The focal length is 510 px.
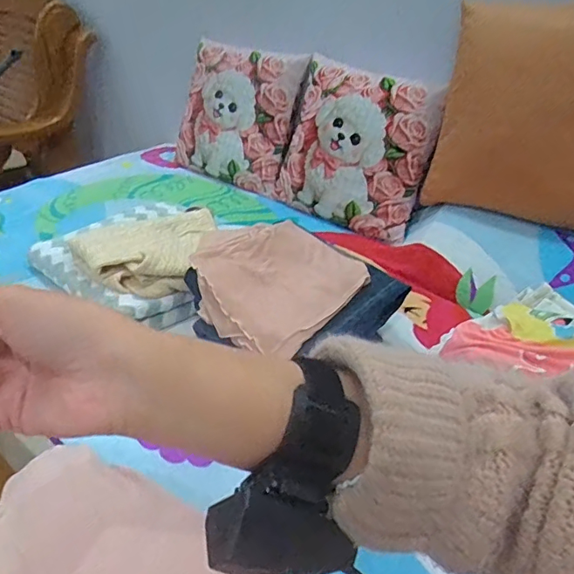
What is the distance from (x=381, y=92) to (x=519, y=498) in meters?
0.897

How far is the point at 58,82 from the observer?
162.3 cm

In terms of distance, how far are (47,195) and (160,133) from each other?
66.1 centimetres

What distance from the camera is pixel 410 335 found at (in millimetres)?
859

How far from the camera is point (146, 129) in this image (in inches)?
71.56

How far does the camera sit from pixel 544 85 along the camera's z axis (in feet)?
2.615

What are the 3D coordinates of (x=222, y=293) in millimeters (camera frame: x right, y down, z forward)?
(-93, 9, 726)

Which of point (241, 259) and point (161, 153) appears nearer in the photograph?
point (241, 259)

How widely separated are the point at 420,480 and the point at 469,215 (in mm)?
813

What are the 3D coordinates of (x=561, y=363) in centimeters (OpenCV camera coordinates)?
(37.4, 10.4, 69.1)

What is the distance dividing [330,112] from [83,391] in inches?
38.46

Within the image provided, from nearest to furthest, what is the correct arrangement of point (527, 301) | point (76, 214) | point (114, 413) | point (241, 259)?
1. point (114, 413)
2. point (241, 259)
3. point (527, 301)
4. point (76, 214)

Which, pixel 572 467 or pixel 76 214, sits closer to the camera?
pixel 572 467

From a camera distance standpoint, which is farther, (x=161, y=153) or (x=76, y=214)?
(x=161, y=153)

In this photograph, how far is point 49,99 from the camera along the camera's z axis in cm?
165.1

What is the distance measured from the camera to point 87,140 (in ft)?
5.826

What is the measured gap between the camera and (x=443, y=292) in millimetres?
964

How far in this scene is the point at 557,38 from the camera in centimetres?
70.0

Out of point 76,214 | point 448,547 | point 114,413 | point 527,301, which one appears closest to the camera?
point 114,413

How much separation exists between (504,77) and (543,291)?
15.41 inches

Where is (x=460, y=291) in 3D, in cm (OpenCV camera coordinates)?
(32.0, 0.9, 93.9)

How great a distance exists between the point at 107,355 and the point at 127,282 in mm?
641

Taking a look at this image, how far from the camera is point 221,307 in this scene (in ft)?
2.383
